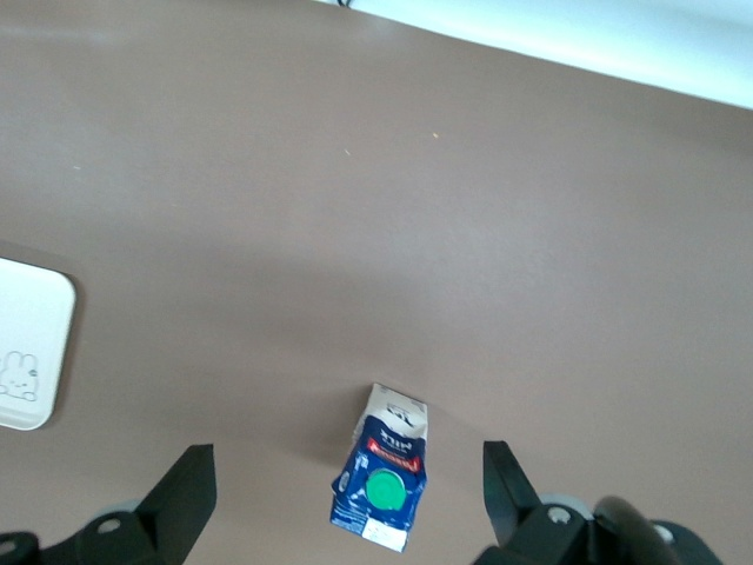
[request] Looking at the picture, what's the actual width of the green cap?
(A) 7 cm (B) 3 cm (C) 2 cm (D) 13 cm
[reply] B
